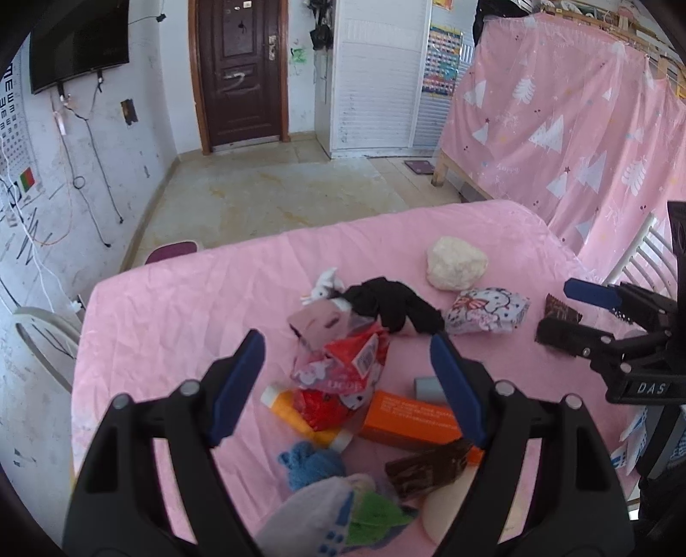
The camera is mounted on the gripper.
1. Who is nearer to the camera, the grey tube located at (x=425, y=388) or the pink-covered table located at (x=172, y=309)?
The grey tube.
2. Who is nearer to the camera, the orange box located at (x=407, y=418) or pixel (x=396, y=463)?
Pixel (x=396, y=463).
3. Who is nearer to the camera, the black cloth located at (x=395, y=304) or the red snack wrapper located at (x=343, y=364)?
The red snack wrapper.
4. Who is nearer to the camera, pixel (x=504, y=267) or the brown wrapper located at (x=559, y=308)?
The brown wrapper located at (x=559, y=308).
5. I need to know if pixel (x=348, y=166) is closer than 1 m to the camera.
No.
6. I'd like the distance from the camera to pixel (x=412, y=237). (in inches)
10.2 in.
